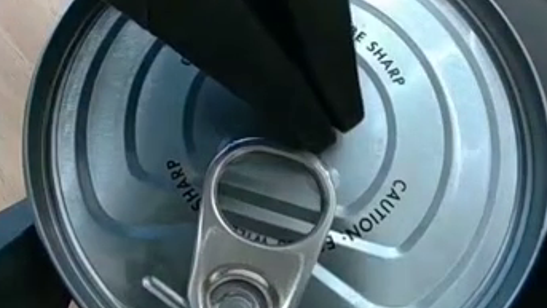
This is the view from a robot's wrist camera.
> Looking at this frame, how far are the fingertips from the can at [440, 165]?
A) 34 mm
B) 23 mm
A
